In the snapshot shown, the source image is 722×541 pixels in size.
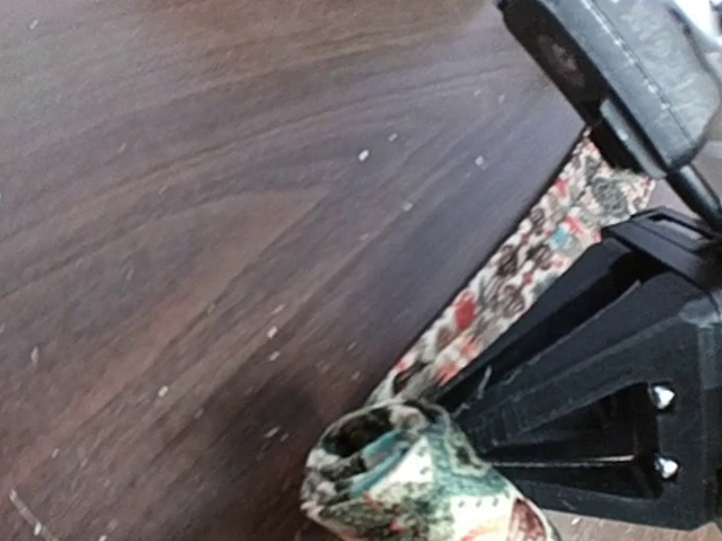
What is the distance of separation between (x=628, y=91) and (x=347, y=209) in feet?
0.363

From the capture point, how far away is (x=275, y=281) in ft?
0.510

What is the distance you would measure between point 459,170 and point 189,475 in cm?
16.8

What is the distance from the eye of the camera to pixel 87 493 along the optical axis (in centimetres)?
10.3

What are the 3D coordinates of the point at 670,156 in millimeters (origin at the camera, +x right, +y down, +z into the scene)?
(61, -24, 91)

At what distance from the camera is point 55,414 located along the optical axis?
0.353 feet

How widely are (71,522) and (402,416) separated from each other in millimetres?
79

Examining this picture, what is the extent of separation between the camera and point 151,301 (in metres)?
0.133

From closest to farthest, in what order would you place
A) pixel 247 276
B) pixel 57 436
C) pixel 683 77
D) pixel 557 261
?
1. pixel 683 77
2. pixel 57 436
3. pixel 247 276
4. pixel 557 261

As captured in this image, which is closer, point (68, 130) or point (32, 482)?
point (32, 482)

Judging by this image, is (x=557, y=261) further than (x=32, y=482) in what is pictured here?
Yes

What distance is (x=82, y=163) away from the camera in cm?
14.0

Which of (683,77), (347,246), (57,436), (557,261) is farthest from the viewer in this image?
(557,261)

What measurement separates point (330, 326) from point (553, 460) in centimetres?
7.5

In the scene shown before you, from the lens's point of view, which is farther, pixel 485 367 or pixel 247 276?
pixel 247 276

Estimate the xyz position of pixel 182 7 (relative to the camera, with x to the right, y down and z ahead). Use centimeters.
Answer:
(-7.4, -10.8, 19.1)

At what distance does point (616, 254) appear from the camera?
0.129 m

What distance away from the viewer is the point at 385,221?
0.620ft

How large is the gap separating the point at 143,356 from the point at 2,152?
0.247ft

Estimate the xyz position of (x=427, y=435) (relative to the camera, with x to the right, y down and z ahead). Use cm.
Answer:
(1.3, 3.1, 9.7)

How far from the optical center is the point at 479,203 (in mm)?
223

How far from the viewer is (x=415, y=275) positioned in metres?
0.184

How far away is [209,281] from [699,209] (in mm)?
129
